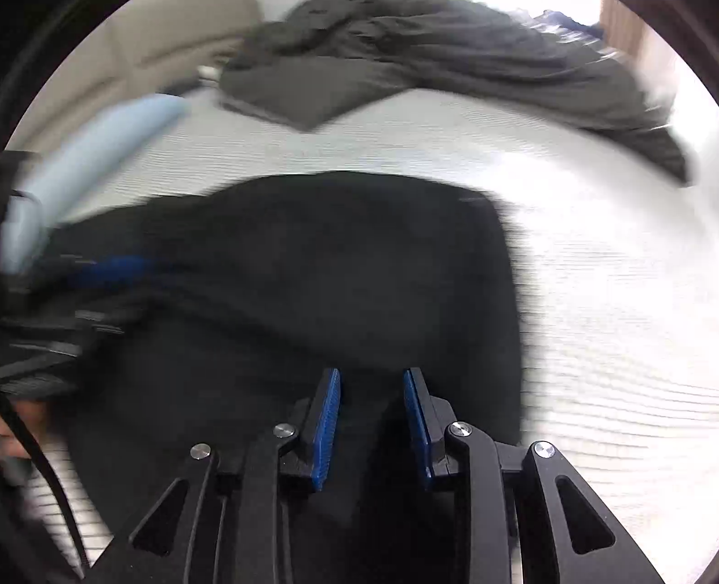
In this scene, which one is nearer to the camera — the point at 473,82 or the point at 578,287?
the point at 578,287

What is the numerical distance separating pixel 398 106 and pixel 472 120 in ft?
0.389

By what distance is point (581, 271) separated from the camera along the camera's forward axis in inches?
6.87

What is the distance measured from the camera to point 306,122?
0.354m

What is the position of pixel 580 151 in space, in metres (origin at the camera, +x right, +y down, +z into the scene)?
(0.362, -0.242, 0.312)

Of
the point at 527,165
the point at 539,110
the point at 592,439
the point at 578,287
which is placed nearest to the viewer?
the point at 592,439

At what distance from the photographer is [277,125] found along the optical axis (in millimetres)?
359

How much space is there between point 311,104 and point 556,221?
37.8 cm

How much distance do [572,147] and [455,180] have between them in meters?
0.298

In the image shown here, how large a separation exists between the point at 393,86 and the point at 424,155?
0.261 m

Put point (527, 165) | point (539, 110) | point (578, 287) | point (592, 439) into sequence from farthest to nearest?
1. point (539, 110)
2. point (527, 165)
3. point (578, 287)
4. point (592, 439)

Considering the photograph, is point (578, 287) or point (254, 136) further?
point (254, 136)

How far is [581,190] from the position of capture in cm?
24.2

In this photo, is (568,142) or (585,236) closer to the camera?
(585,236)

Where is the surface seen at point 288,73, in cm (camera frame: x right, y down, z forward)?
(-12.3, -37.5, 36.0)

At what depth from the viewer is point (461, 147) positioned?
288 millimetres

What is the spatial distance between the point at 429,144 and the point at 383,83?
227 mm

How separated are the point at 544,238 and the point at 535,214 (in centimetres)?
3.1

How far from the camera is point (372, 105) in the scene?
38.2 cm

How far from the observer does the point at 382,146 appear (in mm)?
289

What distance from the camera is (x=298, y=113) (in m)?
0.364

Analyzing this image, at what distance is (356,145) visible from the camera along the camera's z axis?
0.961 feet

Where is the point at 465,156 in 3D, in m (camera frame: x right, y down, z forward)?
(0.117, -0.154, 0.274)
